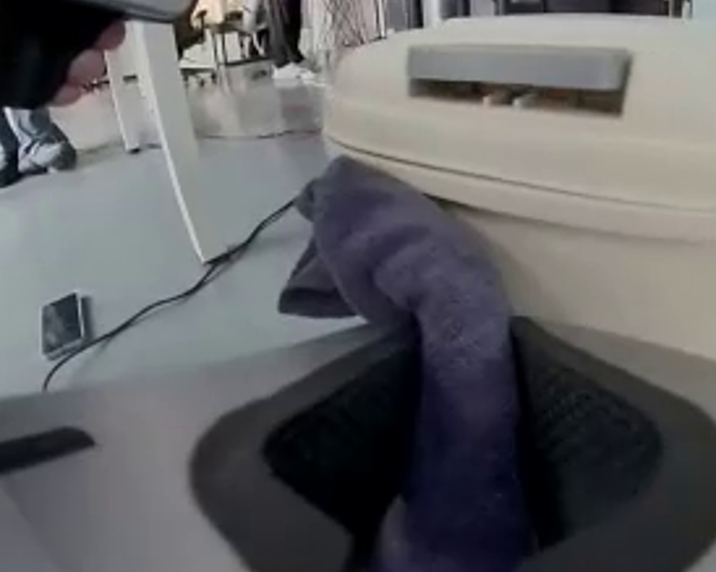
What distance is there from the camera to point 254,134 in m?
1.541

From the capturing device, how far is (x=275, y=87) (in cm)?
251.1

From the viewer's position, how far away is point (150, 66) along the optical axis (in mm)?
556

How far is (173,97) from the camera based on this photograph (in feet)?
1.982

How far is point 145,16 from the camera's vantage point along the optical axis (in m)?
0.145

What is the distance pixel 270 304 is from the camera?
681 mm

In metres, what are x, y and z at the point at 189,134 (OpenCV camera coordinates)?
(-0.302, -0.238, 0.651)

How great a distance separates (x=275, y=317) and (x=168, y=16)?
1.756 ft

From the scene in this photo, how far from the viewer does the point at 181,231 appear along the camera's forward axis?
36.63 inches

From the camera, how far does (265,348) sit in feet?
1.989

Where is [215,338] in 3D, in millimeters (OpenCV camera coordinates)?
(-213, 84, 635)

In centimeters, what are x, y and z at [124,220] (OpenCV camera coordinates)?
(-61.8, -13.0, 102.4)

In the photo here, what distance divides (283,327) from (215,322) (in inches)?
4.61

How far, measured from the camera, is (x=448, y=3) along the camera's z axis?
2104 millimetres

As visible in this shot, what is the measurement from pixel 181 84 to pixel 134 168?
3.086 ft
